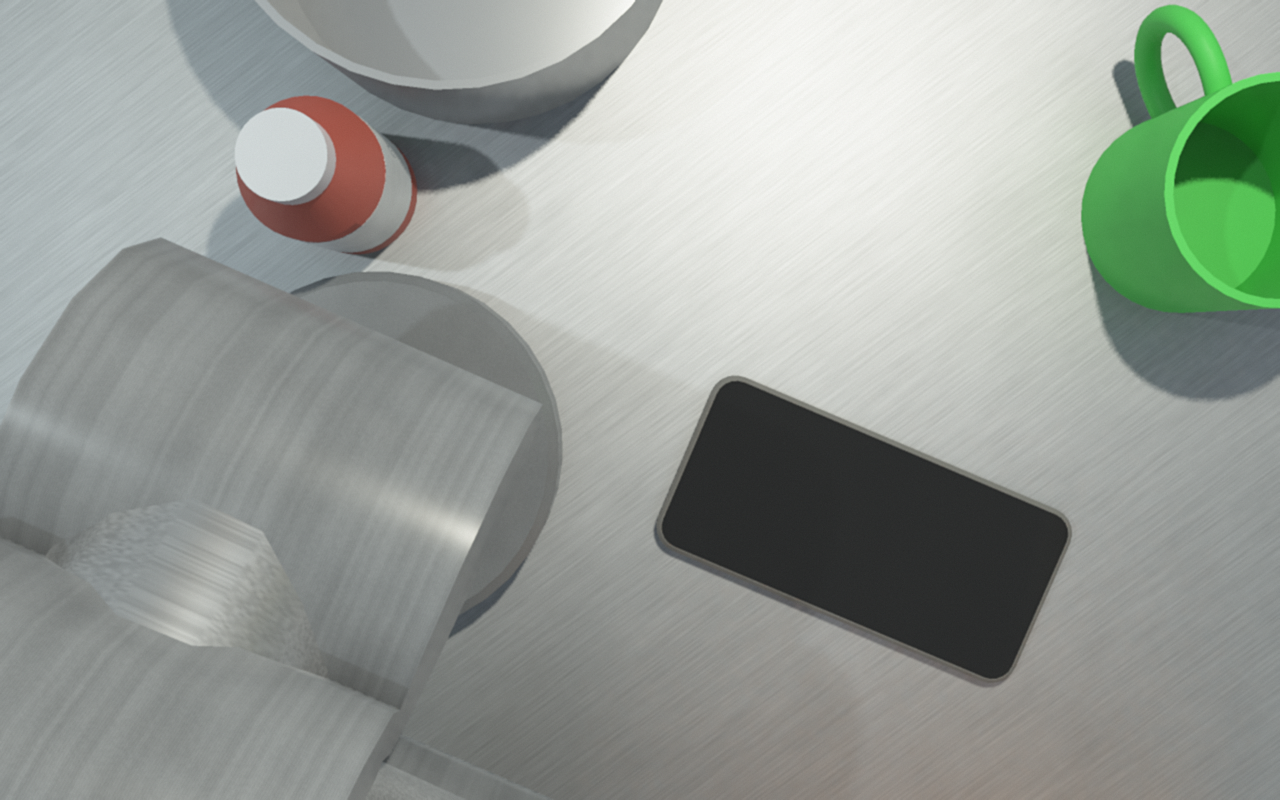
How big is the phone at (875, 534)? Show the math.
Real span ≈ 15.9 cm
Endpoints: (684, 453), (1042, 605)
Span in the image = √((1042 - 684)² + (605 - 453)²) = 389 px
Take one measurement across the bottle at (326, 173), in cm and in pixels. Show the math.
Real span ≈ 4.9 cm
Endpoints: (285, 236), (363, 120)
Span in the image = √((363 - 285)² + (236 - 120)²) = 140 px
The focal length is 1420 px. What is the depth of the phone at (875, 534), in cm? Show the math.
Depth = focal length × real span / span in the image = 1420 × 15.9 / 389 = 58.0 cm
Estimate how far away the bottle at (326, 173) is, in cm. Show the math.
Depth = focal length × real span / span in the image = 1420 × 4.9 / 140 = 49.7 cm
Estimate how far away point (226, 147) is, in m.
0.578
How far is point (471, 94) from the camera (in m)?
0.497
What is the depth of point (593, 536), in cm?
58.4
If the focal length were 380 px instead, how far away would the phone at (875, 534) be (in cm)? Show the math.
Depth = focal length × real span / span in the image = 380 × 15.9 / 389 = 15.5 cm
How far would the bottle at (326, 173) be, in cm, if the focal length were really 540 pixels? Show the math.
Depth = focal length × real span / span in the image = 540 × 4.9 / 140 = 18.9 cm
